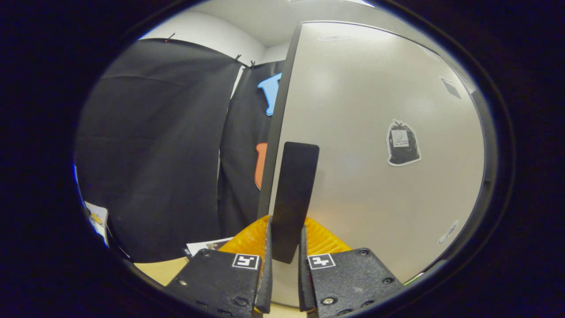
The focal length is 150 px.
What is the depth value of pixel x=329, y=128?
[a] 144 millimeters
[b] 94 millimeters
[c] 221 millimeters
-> a
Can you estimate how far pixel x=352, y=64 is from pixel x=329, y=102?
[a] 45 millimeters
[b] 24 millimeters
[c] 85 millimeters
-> c
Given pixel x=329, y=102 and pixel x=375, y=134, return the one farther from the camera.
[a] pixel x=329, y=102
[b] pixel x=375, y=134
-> a
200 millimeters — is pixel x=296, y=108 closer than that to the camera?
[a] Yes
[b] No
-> a
